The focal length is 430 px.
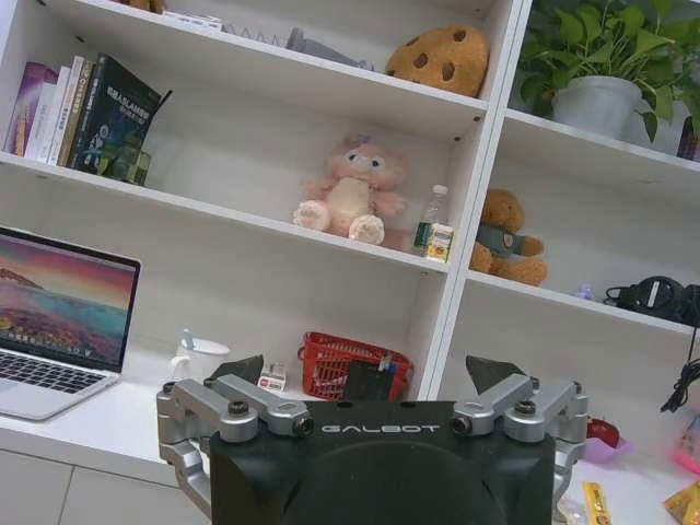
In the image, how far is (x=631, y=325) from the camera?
1.133 m

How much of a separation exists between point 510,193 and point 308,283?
1.824ft

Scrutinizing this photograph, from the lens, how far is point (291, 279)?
1.094 m

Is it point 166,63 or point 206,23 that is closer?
point 206,23

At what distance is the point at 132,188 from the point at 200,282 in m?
0.316

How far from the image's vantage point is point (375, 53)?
3.647 feet

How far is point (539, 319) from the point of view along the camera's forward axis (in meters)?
1.125

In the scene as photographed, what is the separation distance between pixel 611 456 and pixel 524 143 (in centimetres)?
73.5

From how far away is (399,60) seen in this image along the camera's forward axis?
3.405 feet

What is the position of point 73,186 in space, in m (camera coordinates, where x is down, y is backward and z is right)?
(-0.196, -1.065, -0.682)

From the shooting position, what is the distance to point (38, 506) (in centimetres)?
50.8

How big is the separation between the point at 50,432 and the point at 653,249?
54.08 inches

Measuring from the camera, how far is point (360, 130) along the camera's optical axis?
110.7 cm

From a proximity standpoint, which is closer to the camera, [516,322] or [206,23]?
[206,23]

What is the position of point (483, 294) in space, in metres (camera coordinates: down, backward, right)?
(0.079, -1.121, 0.363)

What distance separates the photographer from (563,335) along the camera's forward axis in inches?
44.40

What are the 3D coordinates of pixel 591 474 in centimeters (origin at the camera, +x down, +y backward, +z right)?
(43.4, -87.4, 50.8)

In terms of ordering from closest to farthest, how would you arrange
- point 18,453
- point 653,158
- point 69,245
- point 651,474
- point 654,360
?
point 18,453 → point 69,245 → point 653,158 → point 651,474 → point 654,360

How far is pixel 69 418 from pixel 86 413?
2.4 cm

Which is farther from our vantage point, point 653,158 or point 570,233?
point 570,233

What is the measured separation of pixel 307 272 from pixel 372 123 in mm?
420

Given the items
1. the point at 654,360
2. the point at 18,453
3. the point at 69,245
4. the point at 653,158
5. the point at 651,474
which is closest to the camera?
the point at 18,453

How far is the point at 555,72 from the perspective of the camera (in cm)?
93.8
